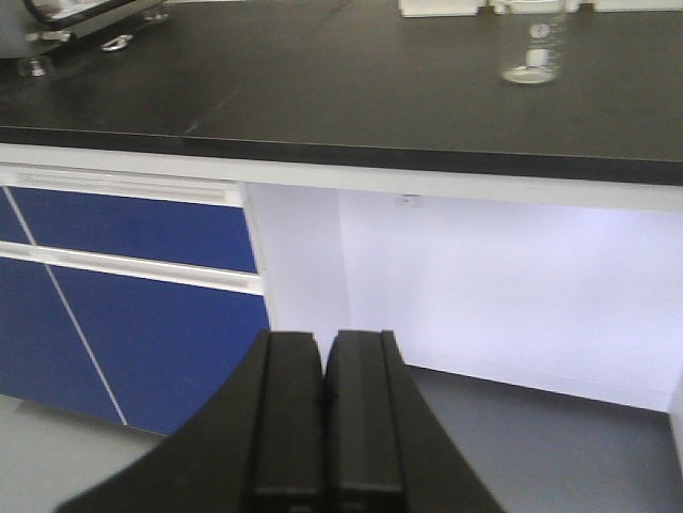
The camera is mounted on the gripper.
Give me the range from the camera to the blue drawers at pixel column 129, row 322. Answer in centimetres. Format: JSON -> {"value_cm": 90.4}
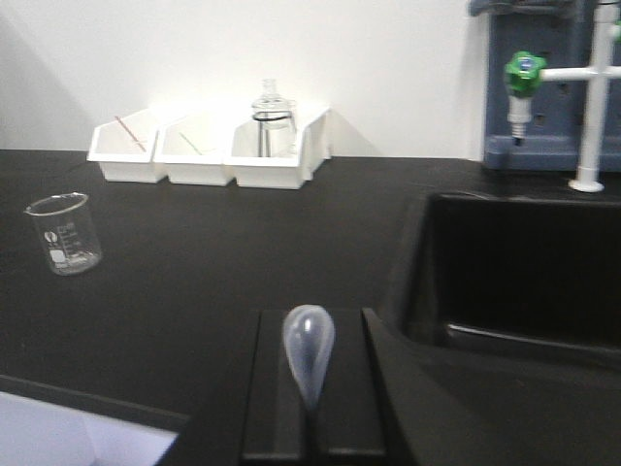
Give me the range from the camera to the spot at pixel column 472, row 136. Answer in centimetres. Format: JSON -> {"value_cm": 98.0}
